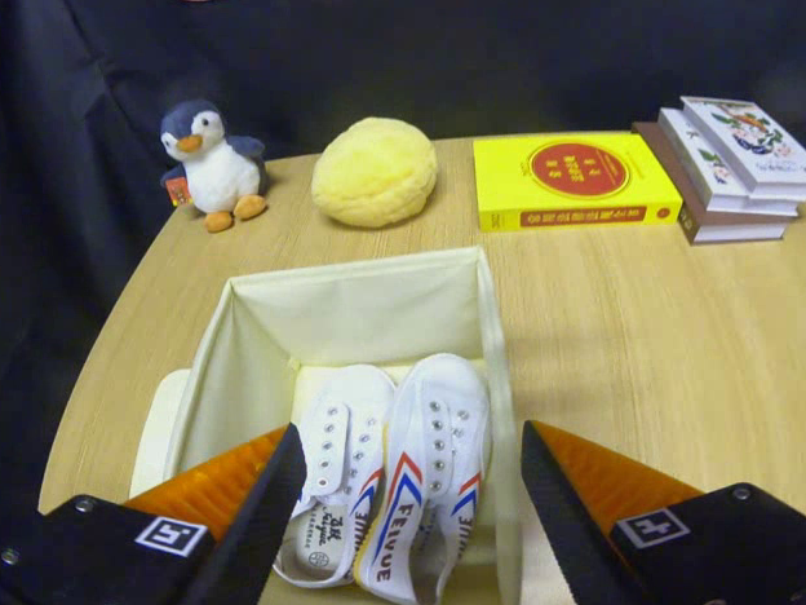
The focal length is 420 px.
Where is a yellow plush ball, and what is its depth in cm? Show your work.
Pixel: (379, 163)
Opposite edges: (314, 172), (437, 172)
Apparent size = 437 − 314 = 123 px
True size ≈ 15.6 cm
Depth = focal length × true size / apparent size = 420 × 15.6 / 123 = 53.3 cm
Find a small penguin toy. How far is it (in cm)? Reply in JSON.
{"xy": [218, 157], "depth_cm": 58.9}
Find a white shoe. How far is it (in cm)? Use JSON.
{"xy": [437, 418], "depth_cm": 28.4}
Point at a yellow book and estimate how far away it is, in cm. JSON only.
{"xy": [575, 179], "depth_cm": 51.9}
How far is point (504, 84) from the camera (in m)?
0.690
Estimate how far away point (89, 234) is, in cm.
87.0
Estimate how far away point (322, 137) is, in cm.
86.7
